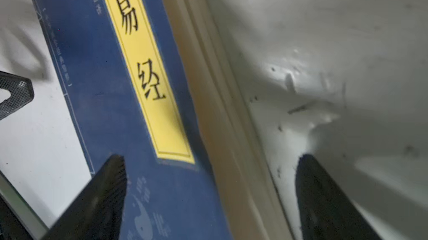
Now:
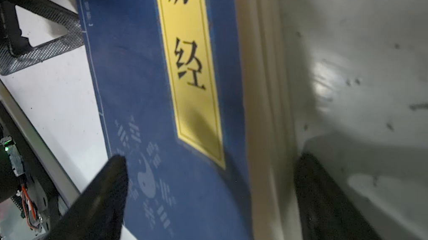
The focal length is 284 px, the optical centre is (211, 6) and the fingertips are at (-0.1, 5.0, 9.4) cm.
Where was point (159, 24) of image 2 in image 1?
[123, 57]
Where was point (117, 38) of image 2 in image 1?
[94, 87]
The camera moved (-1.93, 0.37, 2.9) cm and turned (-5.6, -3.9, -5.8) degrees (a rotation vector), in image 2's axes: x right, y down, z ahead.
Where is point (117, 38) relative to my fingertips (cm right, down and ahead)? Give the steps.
In image 1: (94, 87)
Lens distortion: small
Corrected for the turn = (94, 87) rotated by (5.6, 3.9, 5.8) degrees = (112, 45)
Parallax in y = 45 - 38 = 7 px, too small to triangulate
Depth by eye ≈ 13.7 cm
Right of the camera = (x - centre x) × depth / focal length = (117 - 211) × 13.7 / 284 = -4.5 cm
Down from the camera = (y - centre y) × depth / focal length = (38 - 6) × 13.7 / 284 = 1.5 cm
From the fingertips = (right, down, depth) - fingertips = (-4.5, 1.5, 13.7) - (-0.1, 5.0, 9.4) = (-4.4, -3.5, 4.3) cm
Between the fingers? no
